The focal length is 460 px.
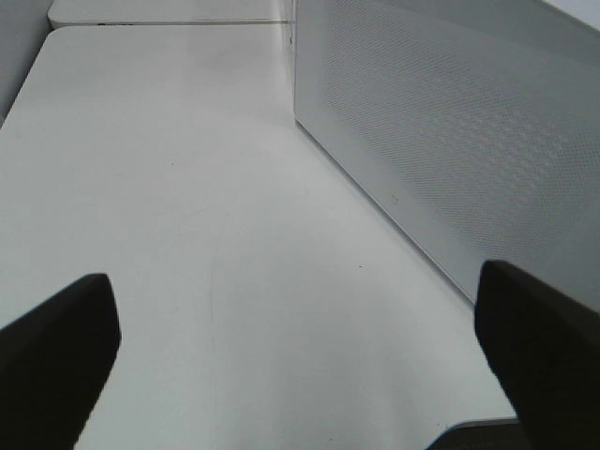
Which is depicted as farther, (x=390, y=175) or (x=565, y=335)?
(x=390, y=175)

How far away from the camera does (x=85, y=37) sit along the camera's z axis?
684mm

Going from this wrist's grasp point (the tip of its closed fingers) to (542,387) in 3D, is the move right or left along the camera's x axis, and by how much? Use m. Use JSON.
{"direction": "right", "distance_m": 0.051}

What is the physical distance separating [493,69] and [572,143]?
65 mm

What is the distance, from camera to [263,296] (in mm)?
413

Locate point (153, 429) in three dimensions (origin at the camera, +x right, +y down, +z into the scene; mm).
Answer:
(-106, 165, 341)

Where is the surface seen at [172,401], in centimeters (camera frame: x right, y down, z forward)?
(-9.5, 15.0, 35.4)

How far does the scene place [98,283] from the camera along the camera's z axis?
11.0cm

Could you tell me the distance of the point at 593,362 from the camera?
81mm

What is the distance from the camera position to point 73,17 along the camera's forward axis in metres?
0.718

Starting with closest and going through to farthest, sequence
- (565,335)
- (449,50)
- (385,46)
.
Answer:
1. (565,335)
2. (449,50)
3. (385,46)

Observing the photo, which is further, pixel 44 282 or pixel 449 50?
pixel 44 282

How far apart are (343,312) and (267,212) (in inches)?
5.24

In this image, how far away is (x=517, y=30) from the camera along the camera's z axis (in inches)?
10.38

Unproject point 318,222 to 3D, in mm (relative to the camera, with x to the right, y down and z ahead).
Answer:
(20, 19, 468)

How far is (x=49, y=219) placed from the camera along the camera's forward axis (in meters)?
0.465

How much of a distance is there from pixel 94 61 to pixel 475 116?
0.540m

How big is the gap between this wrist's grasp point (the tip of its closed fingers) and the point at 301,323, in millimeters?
285

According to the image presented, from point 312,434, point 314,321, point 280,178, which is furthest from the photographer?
point 280,178

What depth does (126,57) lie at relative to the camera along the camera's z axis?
653 mm

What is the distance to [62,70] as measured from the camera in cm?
63.1

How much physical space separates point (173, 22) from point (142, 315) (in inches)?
19.44

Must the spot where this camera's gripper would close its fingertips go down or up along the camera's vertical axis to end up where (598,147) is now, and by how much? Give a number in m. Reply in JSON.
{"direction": "up", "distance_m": 0.062}

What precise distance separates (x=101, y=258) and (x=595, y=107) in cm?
40.3

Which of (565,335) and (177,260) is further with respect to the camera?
(177,260)

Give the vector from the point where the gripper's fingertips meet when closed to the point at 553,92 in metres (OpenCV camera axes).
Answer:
(0.142, -0.094, 0.139)

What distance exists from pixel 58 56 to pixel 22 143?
0.591 ft
